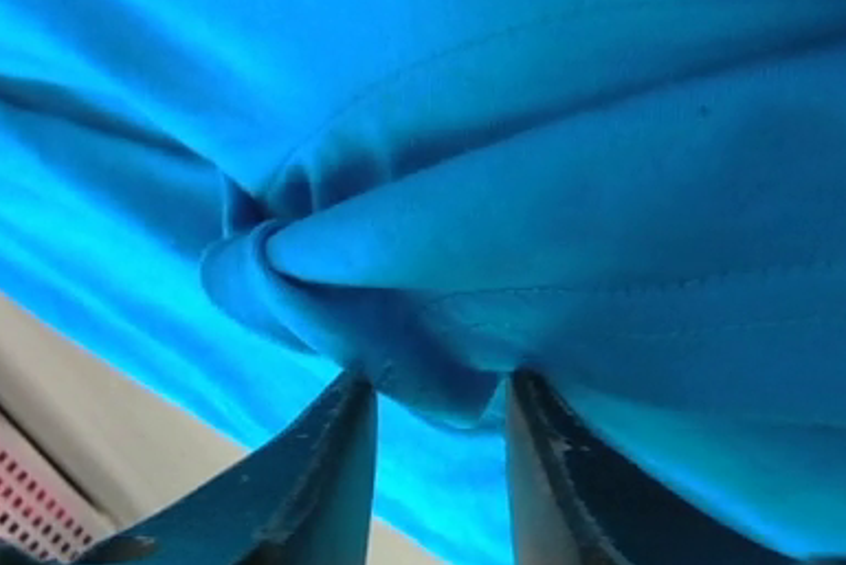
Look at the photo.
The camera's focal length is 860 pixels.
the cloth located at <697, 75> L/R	right
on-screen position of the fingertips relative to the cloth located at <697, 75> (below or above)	below
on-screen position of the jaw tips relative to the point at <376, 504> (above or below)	above
